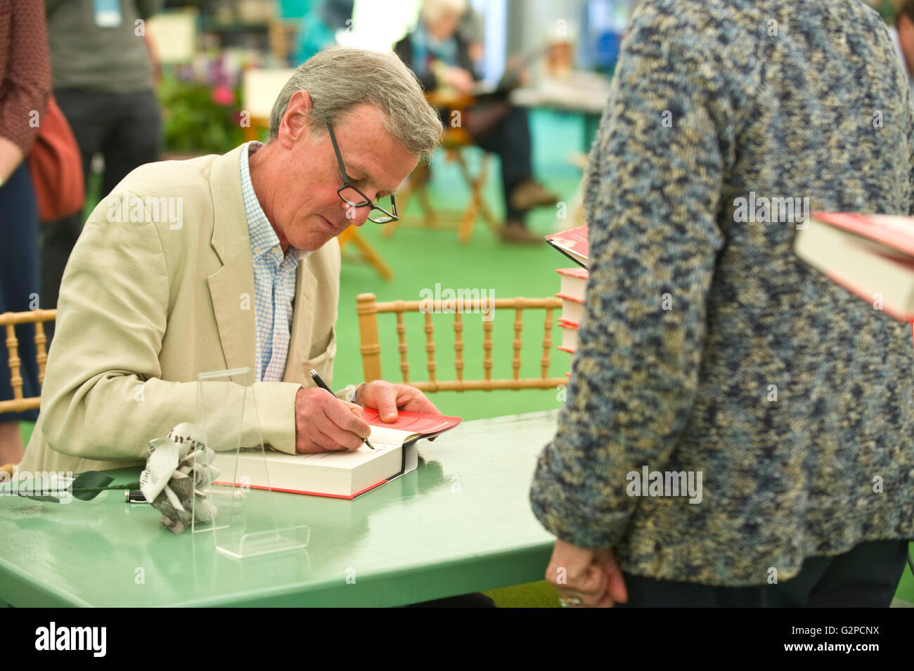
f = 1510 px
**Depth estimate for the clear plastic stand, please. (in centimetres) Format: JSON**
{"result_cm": 183}

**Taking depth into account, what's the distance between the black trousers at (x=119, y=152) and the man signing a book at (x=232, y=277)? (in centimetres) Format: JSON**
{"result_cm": 185}

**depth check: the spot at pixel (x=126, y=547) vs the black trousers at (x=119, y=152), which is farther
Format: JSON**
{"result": "black trousers at (x=119, y=152)"}

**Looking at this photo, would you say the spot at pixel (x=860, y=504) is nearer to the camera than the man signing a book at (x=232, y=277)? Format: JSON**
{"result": true}

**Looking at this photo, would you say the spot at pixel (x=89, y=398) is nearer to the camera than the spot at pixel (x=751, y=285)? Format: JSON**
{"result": false}

